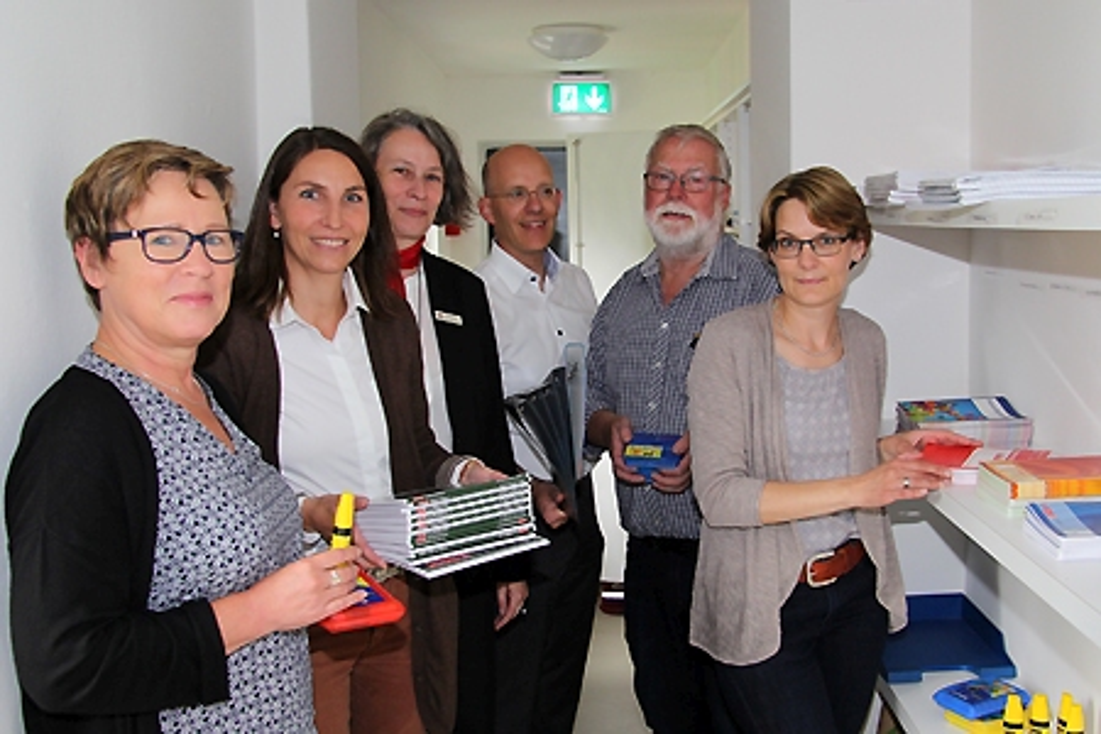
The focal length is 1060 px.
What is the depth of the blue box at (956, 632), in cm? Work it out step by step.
Edge pixels: (881, 673), (1015, 668)
Physical size ≈ 32.2 cm
Apparent size = √((1015 - 881)² + (673 - 668)²) = 134 px
Distance from the camera = focal length · physical size / apparent size = 1060 · 32.2 / 134 = 254.7 cm
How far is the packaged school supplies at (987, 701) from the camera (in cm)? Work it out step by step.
Edge pixels: (934, 701), (1029, 695)
Physical size ≈ 20.3 cm
Apparent size = √((1029 - 934)² + (701 - 695)²) = 95 px
Distance from the camera = focal length · physical size / apparent size = 1060 · 20.3 / 95 = 226.5 cm
